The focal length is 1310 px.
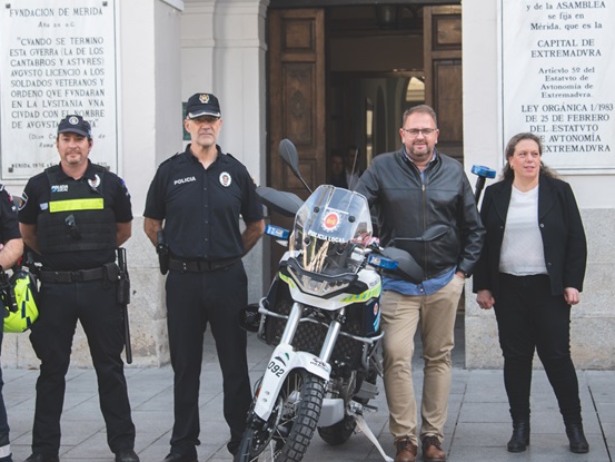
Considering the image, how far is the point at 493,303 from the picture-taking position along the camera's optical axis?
21.9 ft

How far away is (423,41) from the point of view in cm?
1282

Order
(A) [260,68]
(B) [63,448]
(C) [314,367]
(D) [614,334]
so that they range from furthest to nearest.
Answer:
(A) [260,68]
(D) [614,334]
(B) [63,448]
(C) [314,367]

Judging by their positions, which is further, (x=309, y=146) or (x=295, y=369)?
(x=309, y=146)

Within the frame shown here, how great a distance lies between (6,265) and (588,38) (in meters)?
4.66

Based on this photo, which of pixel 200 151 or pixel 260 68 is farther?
pixel 260 68

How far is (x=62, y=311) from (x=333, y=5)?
6753 millimetres

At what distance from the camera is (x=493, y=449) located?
6743 millimetres

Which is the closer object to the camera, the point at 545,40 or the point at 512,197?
the point at 512,197

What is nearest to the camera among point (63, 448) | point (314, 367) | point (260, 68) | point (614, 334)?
point (314, 367)

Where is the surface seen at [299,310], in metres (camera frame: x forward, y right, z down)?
(5.90, -0.04, 0.36)

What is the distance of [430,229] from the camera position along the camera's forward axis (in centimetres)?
622

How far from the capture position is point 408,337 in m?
6.38

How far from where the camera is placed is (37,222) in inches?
254

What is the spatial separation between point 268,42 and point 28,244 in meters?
6.32

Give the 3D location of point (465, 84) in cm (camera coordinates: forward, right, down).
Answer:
(916, 110, -103)

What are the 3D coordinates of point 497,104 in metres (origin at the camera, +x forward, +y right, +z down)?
(9.11, 1.32, -0.88)

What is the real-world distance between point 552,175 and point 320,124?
5.92m

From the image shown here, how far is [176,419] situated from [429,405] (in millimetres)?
1264

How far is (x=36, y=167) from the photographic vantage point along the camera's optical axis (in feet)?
31.2

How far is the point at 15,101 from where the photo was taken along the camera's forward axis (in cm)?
951

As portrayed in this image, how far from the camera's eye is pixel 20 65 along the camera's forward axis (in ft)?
31.2

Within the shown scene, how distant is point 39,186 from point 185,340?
3.44 ft
